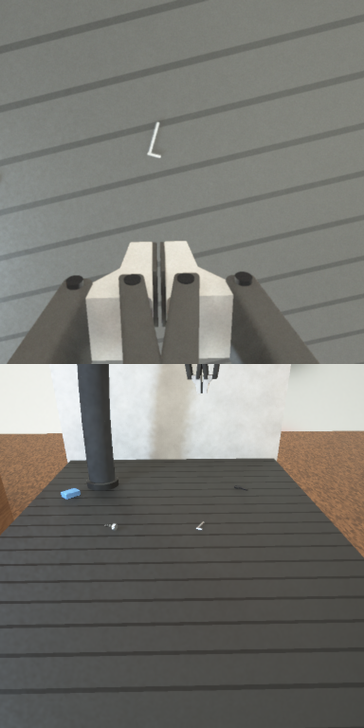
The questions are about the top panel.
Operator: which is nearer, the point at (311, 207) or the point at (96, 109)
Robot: The point at (96, 109).
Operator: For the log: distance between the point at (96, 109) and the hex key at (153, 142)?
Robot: 2.6 in.
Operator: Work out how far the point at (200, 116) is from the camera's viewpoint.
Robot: 15.1 in.
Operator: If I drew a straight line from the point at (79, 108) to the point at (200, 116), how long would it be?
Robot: 4.8 in.
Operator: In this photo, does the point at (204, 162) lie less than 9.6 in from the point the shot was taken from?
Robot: No.
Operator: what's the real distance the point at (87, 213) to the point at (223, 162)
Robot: 6.2 in.
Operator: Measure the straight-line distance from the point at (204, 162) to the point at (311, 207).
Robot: 5.3 in.
